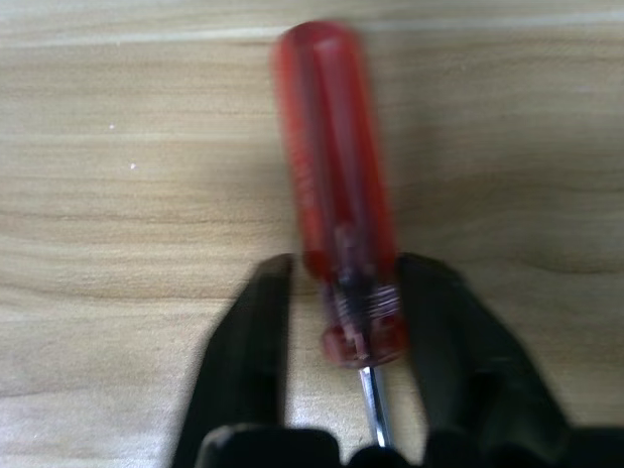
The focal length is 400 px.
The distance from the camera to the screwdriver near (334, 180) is 102 millimeters.
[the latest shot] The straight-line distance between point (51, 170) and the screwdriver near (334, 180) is 91 millimeters.
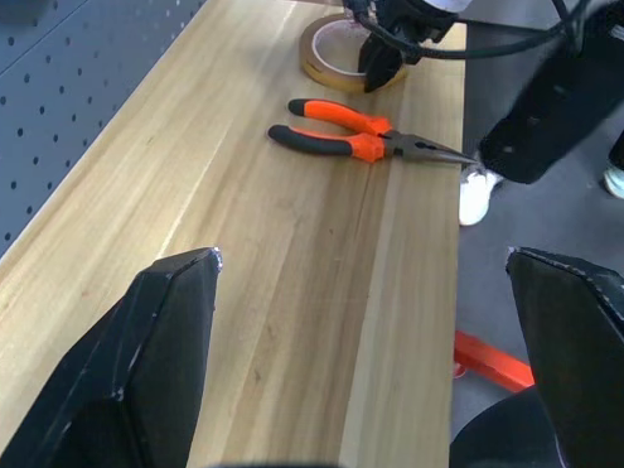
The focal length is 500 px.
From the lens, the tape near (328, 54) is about 497 millimeters away.
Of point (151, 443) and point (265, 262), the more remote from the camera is point (265, 262).
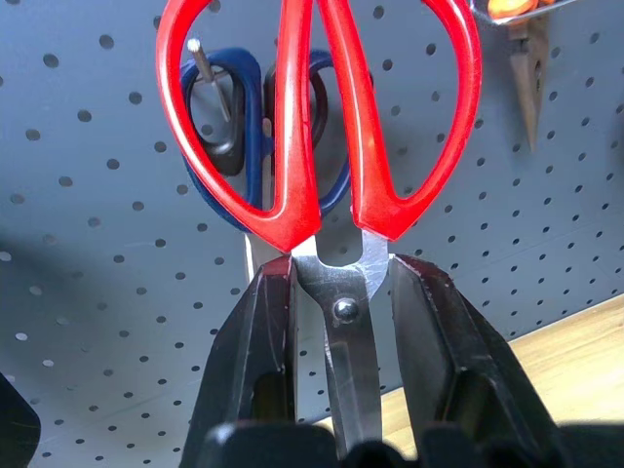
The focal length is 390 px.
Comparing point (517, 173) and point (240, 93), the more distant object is point (517, 173).
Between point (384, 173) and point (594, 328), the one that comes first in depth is point (384, 173).
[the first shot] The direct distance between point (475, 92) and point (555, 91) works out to 23 millimeters.
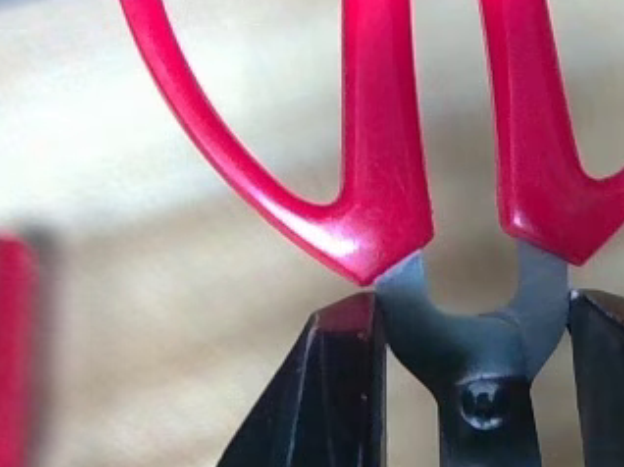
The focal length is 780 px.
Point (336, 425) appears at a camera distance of 74 millimeters.
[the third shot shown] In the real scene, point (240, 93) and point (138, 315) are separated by 150 millimeters, point to point.
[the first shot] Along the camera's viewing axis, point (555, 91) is 111 millimeters out.
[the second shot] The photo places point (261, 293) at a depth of 320 millimeters.
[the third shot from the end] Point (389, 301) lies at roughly 319 millimeters from the camera.
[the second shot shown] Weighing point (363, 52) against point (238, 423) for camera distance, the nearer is point (238, 423).
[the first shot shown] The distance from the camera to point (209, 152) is 120 millimeters.
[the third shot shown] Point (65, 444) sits 279 millimeters from the camera.
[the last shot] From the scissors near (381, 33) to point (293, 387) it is 46 millimeters.
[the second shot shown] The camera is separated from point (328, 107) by 424 millimeters.
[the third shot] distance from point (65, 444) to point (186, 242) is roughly 196 millimeters
